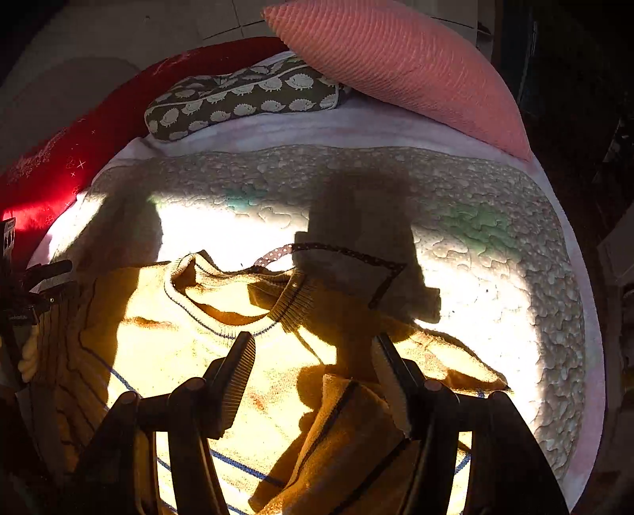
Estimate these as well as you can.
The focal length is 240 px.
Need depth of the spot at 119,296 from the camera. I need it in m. 0.21 metres, roughly.
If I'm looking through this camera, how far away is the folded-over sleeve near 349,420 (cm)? Looks like 11 centimetres.
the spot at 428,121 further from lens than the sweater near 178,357 Yes
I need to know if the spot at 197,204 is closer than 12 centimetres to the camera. No
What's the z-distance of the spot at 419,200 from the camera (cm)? That's 22 centimetres.
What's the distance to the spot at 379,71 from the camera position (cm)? Close to 19 centimetres.
